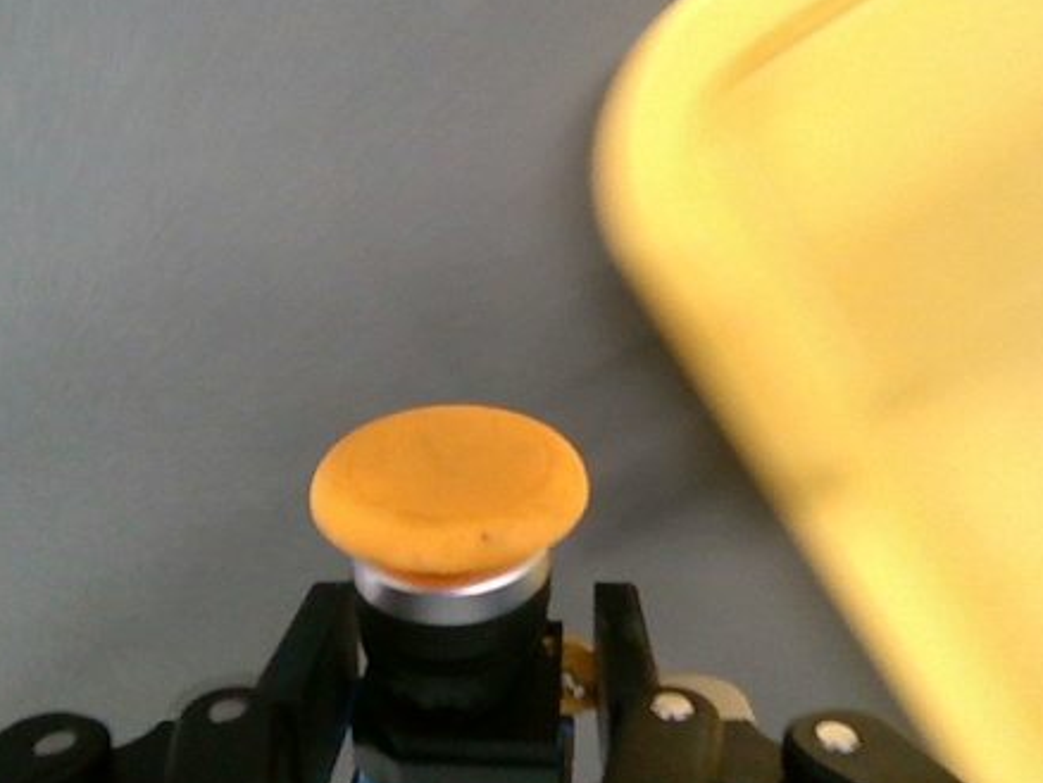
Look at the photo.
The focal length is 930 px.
Any idea how wide the yellow button @ <441, 496> is?
=> 39 millimetres
